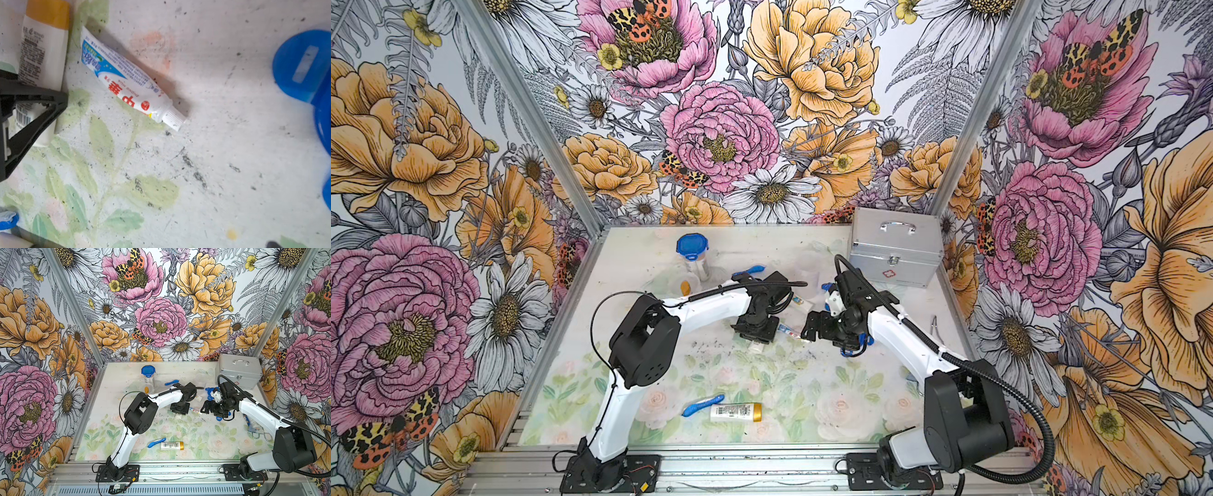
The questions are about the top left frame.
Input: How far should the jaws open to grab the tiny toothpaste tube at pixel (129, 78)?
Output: 26 millimeters
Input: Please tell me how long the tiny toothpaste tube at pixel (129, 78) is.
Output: 96 millimeters
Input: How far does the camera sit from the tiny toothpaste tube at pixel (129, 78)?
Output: 168 millimeters
